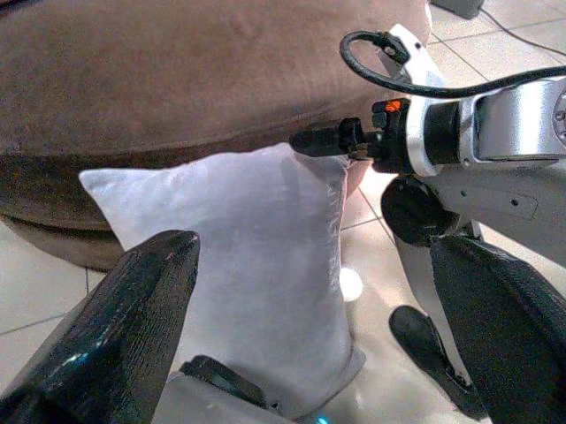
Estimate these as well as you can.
The point at (17, 25) and the point at (511, 333) differ in depth, and the closer of them is the point at (511, 333).
The camera sees the point at (348, 29) at a depth of 416 mm.
The distance from the camera to the point at (298, 25) minus the distance to the point at (50, 83) comes out to 71 mm.
The Euclidean distance from the point at (17, 25) to the point at (298, 25) measures 278 mm.
The point at (233, 169) is at a depth of 317 mm.
